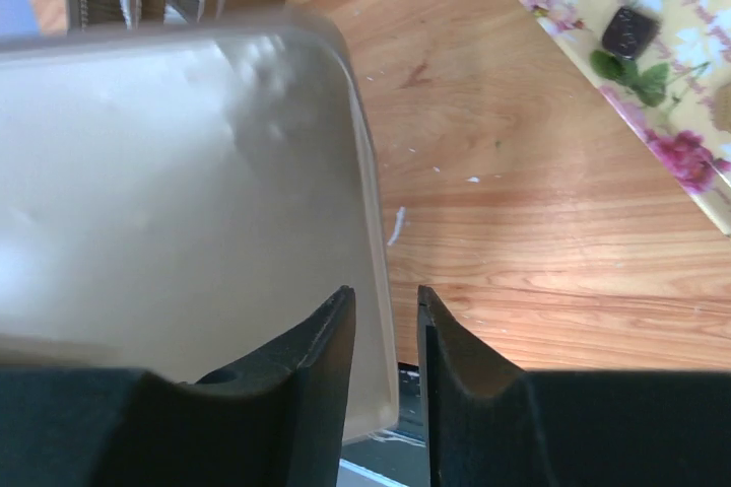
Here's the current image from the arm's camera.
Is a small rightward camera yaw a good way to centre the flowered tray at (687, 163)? yes
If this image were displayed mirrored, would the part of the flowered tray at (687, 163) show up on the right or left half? left
